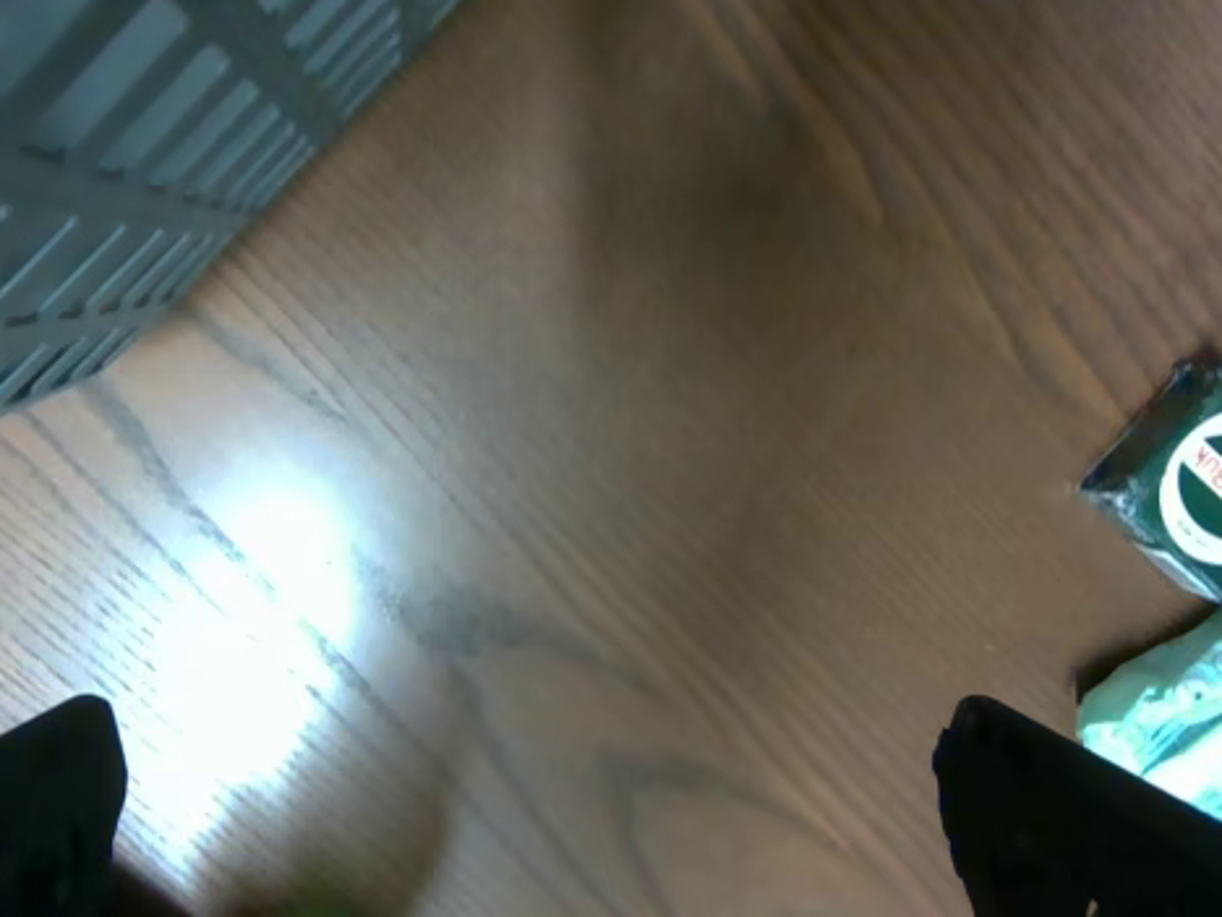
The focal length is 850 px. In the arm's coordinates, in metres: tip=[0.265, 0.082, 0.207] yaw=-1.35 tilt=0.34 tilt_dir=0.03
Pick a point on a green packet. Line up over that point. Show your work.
Green packet: at (1215, 474)
Spot straight below the gripper: (481, 470)
Error right in the image ≈ 0.259 m
Error up in the image ≈ 0.003 m
Image right, in the arm's axes = (cos(yaw), sin(yaw)) = (cos(-1.35), sin(-1.35)) = (0.219, -0.976)
Image up, in the arm's axes = (-sin(yaw), cos(yaw)) = (0.976, 0.219)
Move = error right × image right + error up × image up = 0.259 × (0.219, -0.976) + 0.003 × (0.976, 0.219) = (0.060, -0.252) m
Goal = tip + move = (0.265, 0.082) + (0.060, -0.252) = (0.325, -0.170) m
Length of the move = √(0.060² + (-0.252)²) = 0.259 m
Lined up before moving (within 0.02 m)? 0.259 ≥ 0.02, so no
